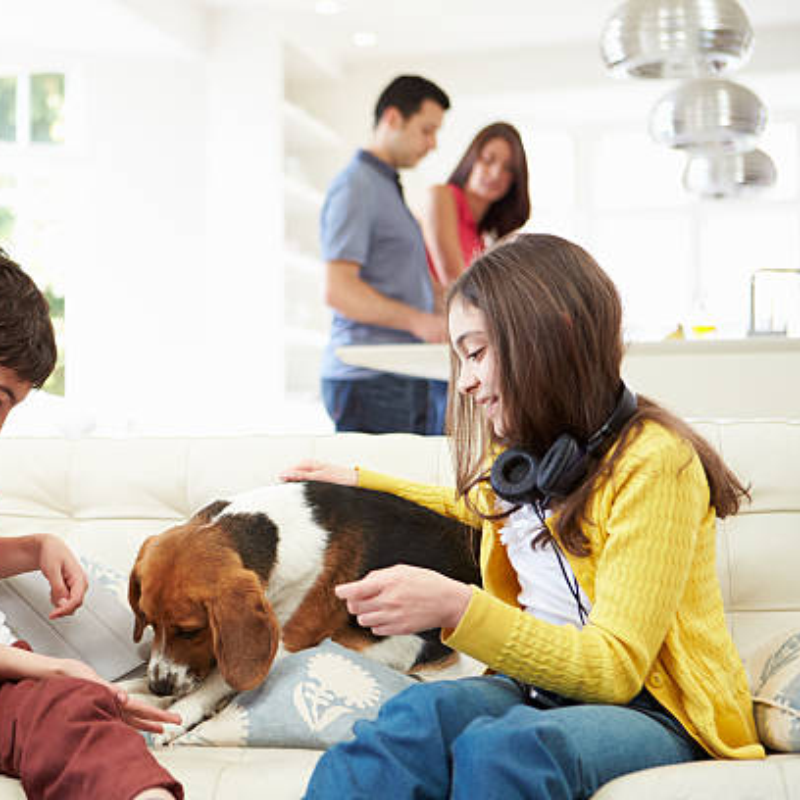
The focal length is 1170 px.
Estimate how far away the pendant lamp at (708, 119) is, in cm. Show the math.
Edge pixels: (651, 115), (767, 115)
Real size ~ 36.4 cm
Size in the image = 767 - 651 = 116 px
Depth = focal length * real size / size in the image = 1170 * 36.4 / 116 = 367.1 cm
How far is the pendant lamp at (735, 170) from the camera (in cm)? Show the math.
Edge pixels: (682, 180), (777, 171)
Real size ~ 35.0 cm
Size in the image = sqrt((777 - 682)**2 + (180 - 171)**2) = 95 px
Depth = focal length * real size / size in the image = 1170 * 35.0 / 95 = 431.1 cm
